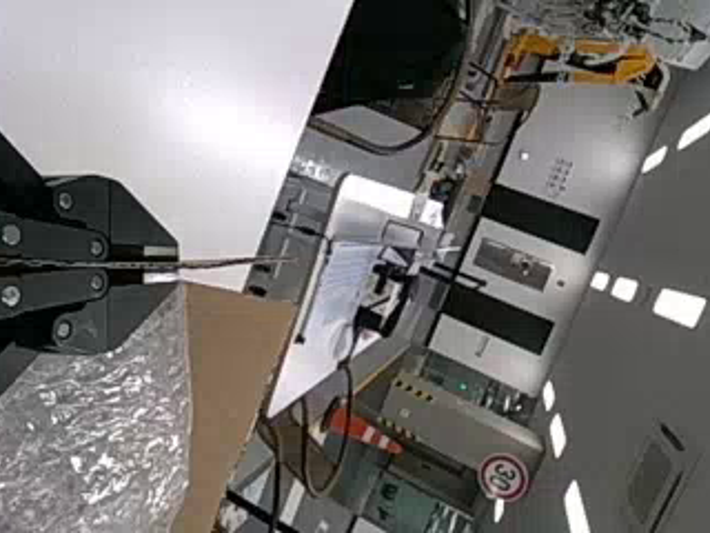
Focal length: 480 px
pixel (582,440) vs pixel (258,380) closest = pixel (258,380)
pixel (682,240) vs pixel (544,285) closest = pixel (682,240)
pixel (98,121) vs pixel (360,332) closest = pixel (98,121)
